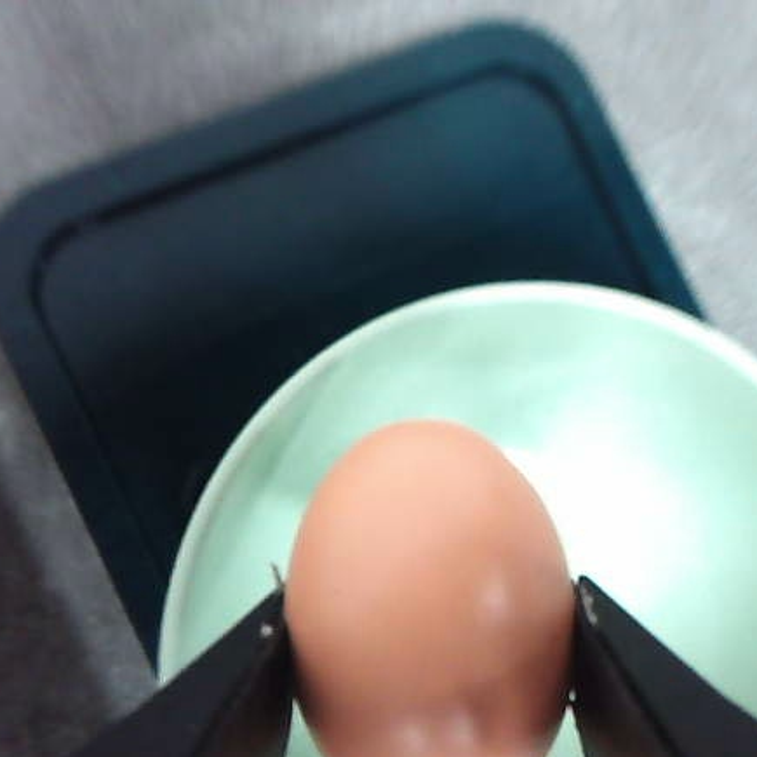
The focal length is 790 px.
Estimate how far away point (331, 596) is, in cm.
10.0
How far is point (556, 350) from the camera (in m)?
0.166
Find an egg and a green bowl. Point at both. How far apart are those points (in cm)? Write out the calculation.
Egg: pixel (430, 587), depth ≈ 9.7 cm
Green bowl: pixel (698, 491), depth ≈ 17.9 cm
Gap across the image ≈ 6.0 cm
Depth gap = 17.9 − 9.7 = 8.2 cm
Distance = √(gap across the image² + depth gap²) = √(6.0² + 8.2²) = 10.2 cm
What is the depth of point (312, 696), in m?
0.103
